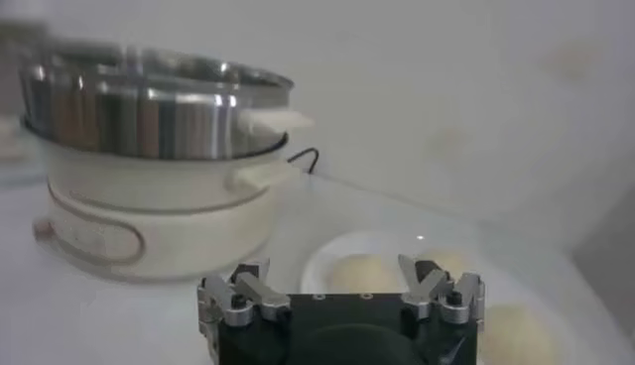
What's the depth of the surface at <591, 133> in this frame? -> 50.6 cm
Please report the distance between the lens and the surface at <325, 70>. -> 66.5 cm
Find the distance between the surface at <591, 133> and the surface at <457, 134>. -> 19.5 cm
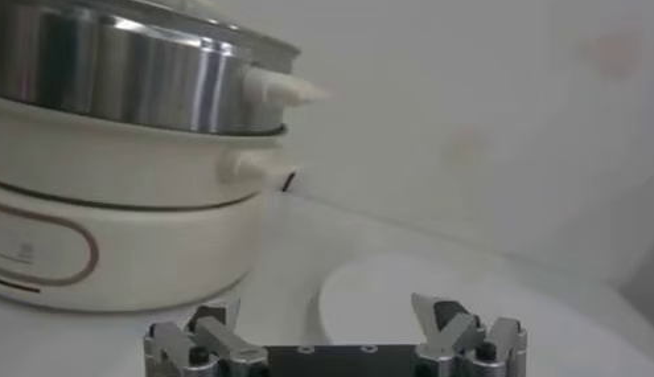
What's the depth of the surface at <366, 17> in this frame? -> 67.4 cm
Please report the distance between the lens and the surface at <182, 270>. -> 32.0 cm
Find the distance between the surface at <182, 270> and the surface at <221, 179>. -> 7.4 cm
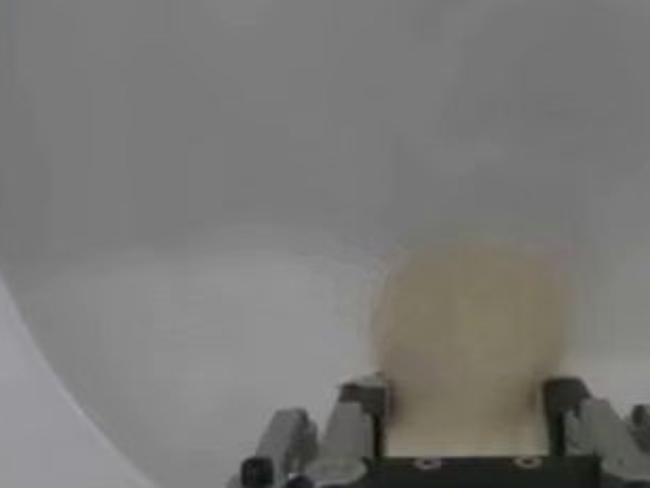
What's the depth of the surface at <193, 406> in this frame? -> 24.0 cm
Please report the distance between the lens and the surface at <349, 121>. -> 23.1 cm
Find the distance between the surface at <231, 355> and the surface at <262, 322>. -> 1.5 cm
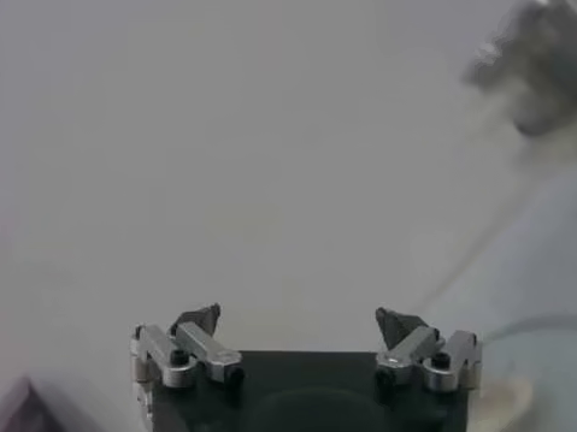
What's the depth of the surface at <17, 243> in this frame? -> 73.0 cm
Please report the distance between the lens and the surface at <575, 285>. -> 39.6 cm
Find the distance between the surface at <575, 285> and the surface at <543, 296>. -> 3.5 cm
